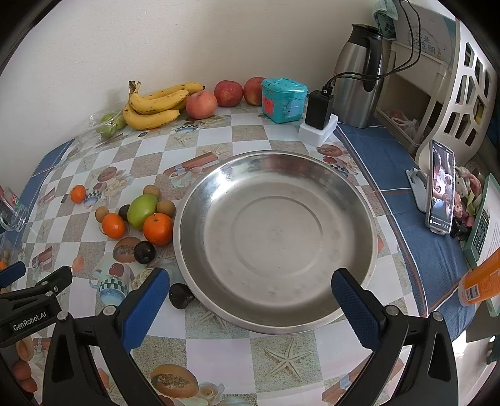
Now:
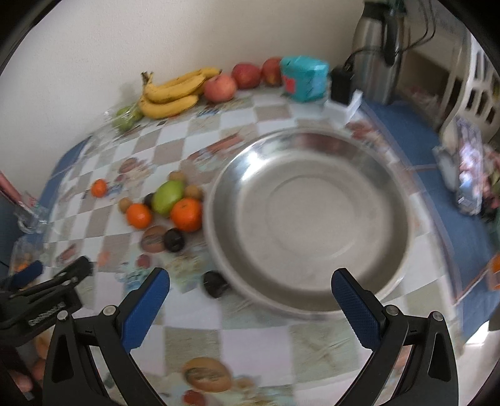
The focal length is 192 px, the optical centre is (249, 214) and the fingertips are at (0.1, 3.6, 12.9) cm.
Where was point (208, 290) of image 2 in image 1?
[174, 301]
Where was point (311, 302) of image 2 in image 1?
[271, 317]
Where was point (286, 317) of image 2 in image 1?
[247, 330]
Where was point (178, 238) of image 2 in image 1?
[149, 250]
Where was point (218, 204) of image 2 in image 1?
[187, 220]
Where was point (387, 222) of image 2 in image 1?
[351, 243]
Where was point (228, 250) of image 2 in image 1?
[193, 265]
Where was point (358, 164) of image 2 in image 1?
[325, 187]
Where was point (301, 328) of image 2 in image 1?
[262, 341]
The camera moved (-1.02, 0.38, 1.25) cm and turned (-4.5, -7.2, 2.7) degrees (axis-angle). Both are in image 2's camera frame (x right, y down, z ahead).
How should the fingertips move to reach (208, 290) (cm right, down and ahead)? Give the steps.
Match in image 1: (174, 301)
Lens distortion: too large to triangulate
Depth by eye ≈ 17.2 cm
Right of the camera ≈ -3.9 cm
Down from the camera ≈ 7.3 cm
Offset = (right, down, depth) - fingertips = (-3.9, 7.3, 17.2) - (0.1, 3.6, 12.9) = (-4.0, 3.7, 4.3) cm
Is that point where the fingertips would close? no
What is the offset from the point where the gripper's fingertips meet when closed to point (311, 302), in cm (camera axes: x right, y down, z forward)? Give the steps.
Match in image 1: (271, 317)
Lens distortion: too large to triangulate
Depth by eye ≈ 15.2 cm
Right of the camera ≈ 5.6 cm
Down from the camera ≈ 7.8 cm
Offset = (right, down, depth) - fingertips = (5.6, 7.8, 15.2) - (0.1, 3.6, 12.9) = (5.5, 4.2, 2.3) cm
Is that point where the fingertips would close? no
